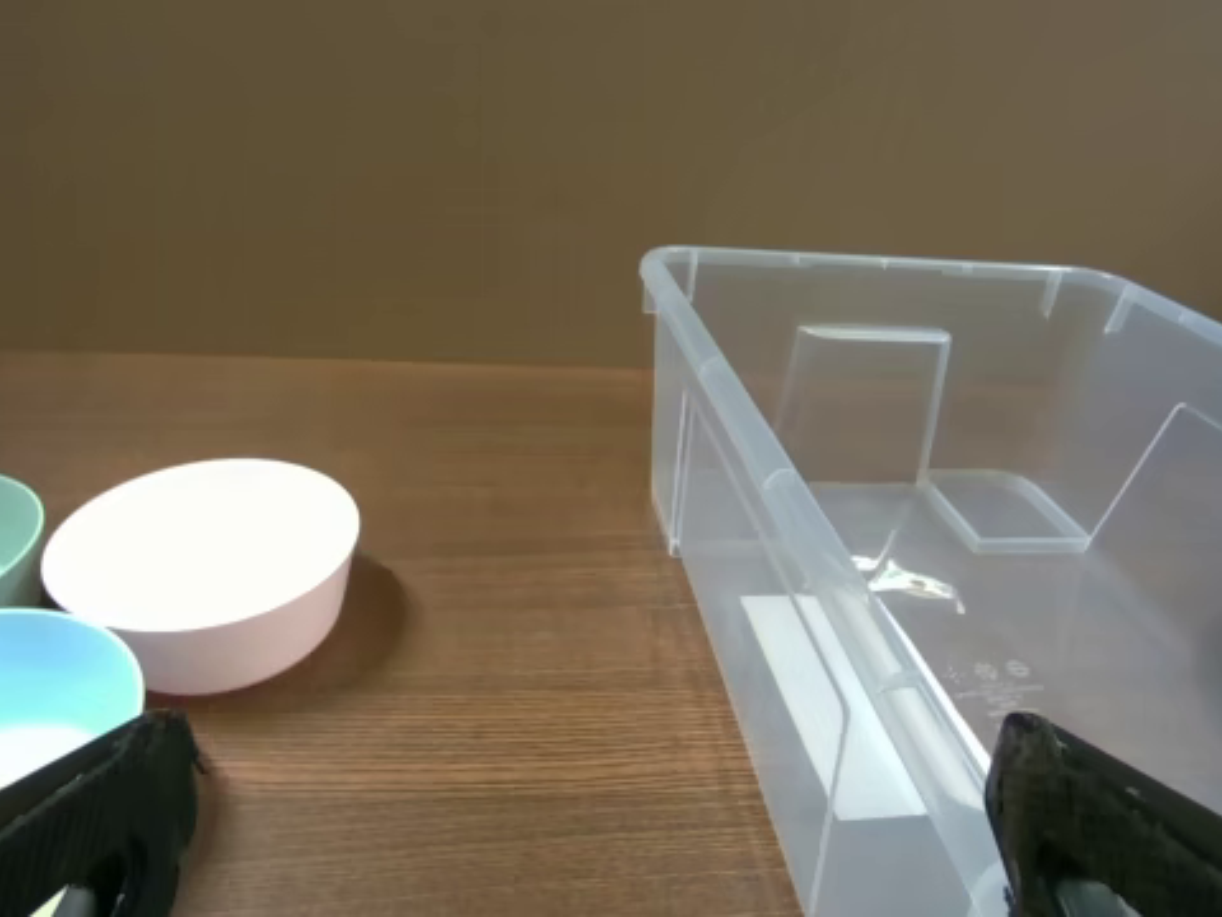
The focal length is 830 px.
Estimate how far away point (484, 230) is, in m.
0.571
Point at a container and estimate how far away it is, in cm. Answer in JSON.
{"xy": [1017, 492], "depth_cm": 50.1}
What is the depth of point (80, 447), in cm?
47.5
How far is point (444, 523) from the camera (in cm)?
43.5
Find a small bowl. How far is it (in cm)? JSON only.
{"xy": [197, 561], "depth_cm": 38.5}
